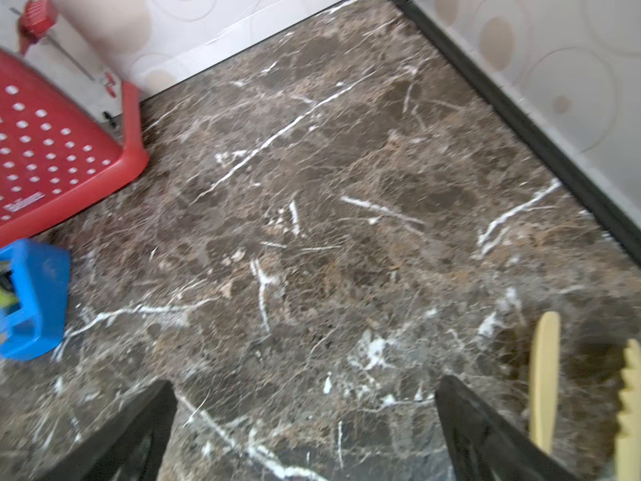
Q: Should a helper move the tape near (26, 300) left or right, as seen here, to put it in line with the gripper?
A. left
B. right
A: B. right
Q: Do your fingertips sit left of the red polka-dot toaster near (6, 158)?
A. No
B. Yes
A: A. No
Q: When the tape near (26, 300) is moved to the red polka-dot toaster near (6, 158), is the motion up or down in the image?
A. up
B. down
A: A. up
